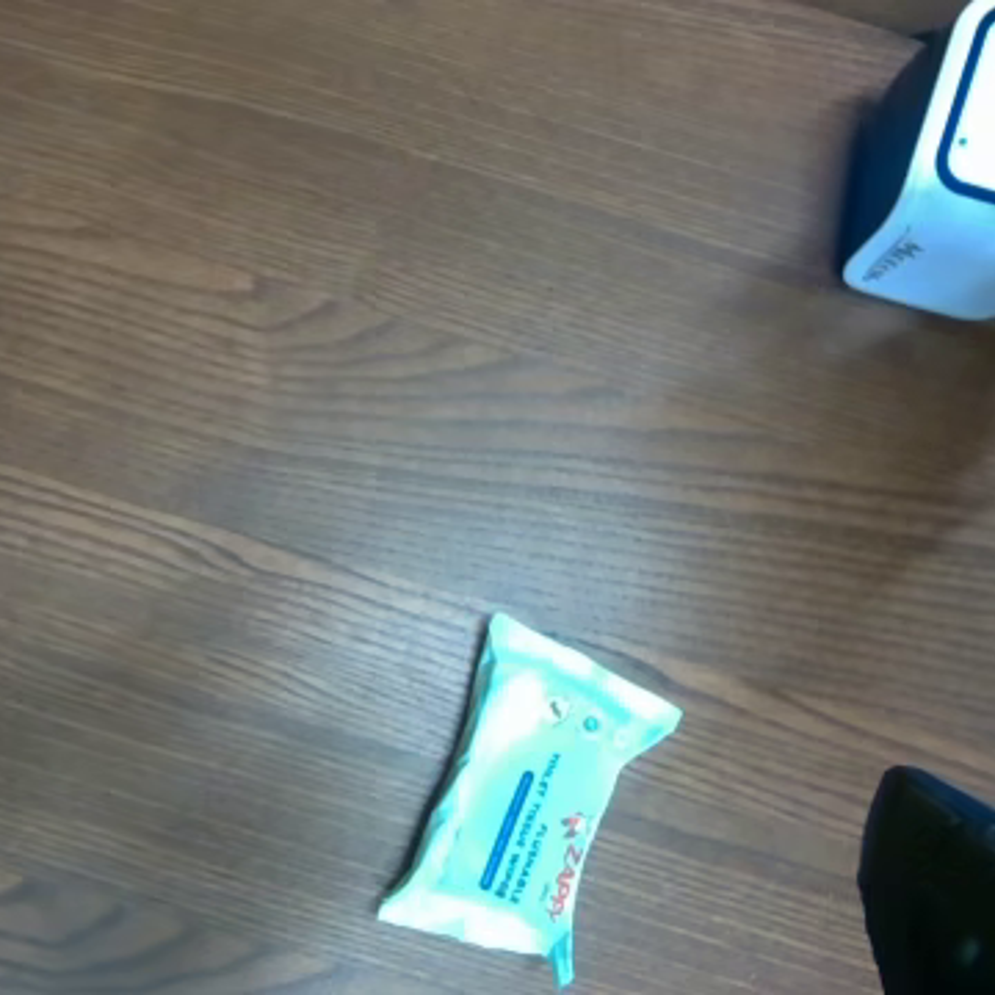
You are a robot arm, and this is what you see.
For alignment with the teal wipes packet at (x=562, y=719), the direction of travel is right.
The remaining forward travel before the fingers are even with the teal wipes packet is 22.4 centimeters.
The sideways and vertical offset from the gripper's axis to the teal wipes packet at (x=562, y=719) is 7.5 centimeters right and 17.3 centimeters down.
